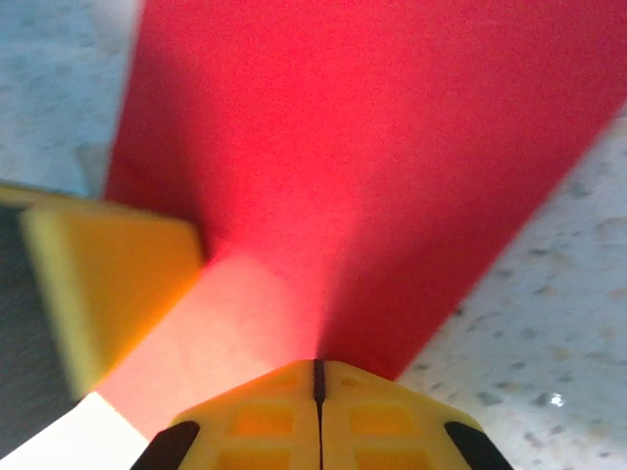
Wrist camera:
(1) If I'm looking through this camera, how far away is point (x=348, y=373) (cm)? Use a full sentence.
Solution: The distance from the camera to point (x=348, y=373) comes out to 8.1 centimetres.
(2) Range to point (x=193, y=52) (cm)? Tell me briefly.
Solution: Point (x=193, y=52) has a depth from the camera of 8.5 centimetres.
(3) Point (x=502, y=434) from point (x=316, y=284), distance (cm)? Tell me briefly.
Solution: Straight-line distance, point (x=502, y=434) to point (x=316, y=284): 5.2 centimetres.
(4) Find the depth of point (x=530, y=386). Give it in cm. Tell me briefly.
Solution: Point (x=530, y=386) is at a depth of 7.7 centimetres.
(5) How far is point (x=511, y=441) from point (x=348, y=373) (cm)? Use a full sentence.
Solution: Measured point to point, point (x=511, y=441) and point (x=348, y=373) are 3.8 centimetres apart.
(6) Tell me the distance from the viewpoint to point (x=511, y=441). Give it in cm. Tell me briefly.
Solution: The camera is separated from point (x=511, y=441) by 8.2 centimetres.
